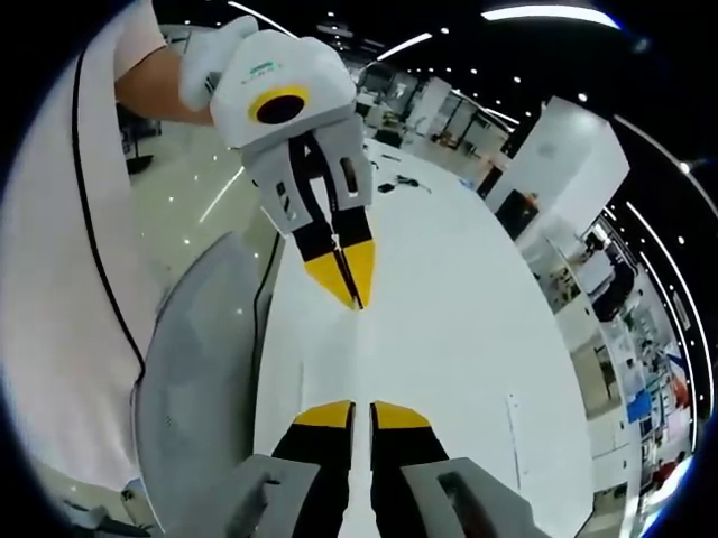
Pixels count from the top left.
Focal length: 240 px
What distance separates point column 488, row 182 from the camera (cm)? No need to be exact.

281 cm

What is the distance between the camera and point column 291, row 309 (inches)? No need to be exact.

17 in

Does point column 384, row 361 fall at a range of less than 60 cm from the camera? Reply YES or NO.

YES

